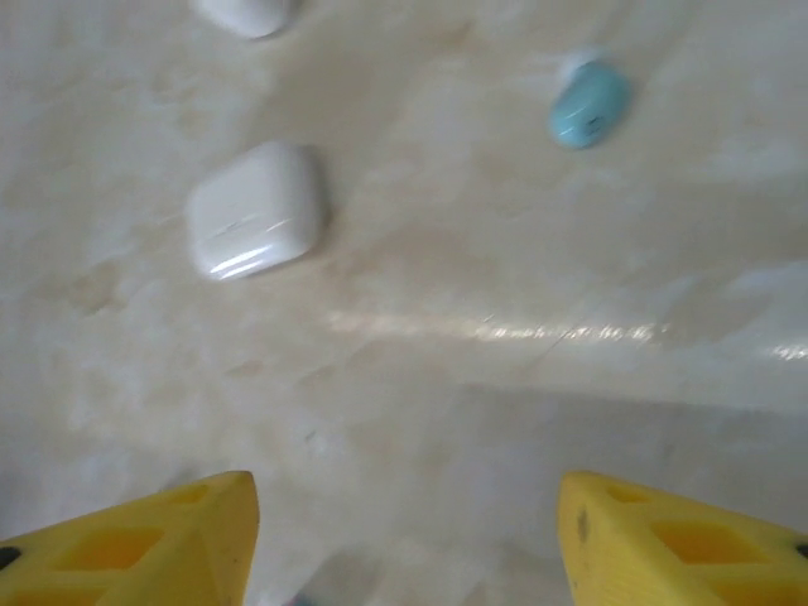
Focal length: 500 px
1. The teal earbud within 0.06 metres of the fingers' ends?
No
